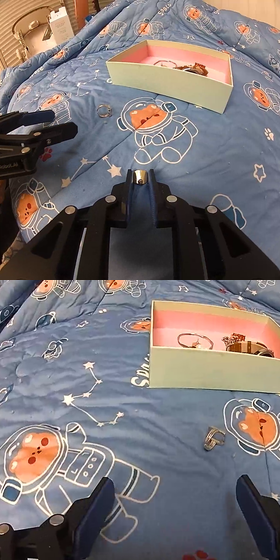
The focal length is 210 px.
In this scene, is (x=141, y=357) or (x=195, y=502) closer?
(x=195, y=502)

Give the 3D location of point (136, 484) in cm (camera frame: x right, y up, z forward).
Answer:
(-0.3, -4.2, 13.2)

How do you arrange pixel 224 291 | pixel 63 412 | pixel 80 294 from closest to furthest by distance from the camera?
pixel 63 412 → pixel 80 294 → pixel 224 291

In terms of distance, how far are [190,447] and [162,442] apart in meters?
0.02

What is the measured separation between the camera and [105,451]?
152mm

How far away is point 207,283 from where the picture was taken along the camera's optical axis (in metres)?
0.41

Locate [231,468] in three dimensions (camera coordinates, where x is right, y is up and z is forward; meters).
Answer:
(0.068, -0.037, 0.141)

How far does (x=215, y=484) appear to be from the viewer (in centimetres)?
13.1

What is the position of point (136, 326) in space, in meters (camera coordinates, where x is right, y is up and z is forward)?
(-0.011, 0.154, 0.316)

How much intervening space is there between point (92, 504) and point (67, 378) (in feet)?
0.55

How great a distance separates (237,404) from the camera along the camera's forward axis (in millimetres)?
192

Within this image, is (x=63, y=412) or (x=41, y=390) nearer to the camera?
(x=63, y=412)

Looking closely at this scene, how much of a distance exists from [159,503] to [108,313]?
0.35m

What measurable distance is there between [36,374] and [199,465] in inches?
8.41

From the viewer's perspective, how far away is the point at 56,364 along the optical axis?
0.794 feet

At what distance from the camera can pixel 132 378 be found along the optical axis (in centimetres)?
21.9

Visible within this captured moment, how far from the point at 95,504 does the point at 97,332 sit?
27.3cm

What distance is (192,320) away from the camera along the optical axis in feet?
0.95

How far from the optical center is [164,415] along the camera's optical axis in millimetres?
180

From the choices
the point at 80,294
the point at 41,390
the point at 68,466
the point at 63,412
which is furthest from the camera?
the point at 80,294

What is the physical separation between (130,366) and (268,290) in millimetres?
460

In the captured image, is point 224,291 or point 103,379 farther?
point 224,291

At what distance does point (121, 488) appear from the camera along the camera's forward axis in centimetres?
13.0
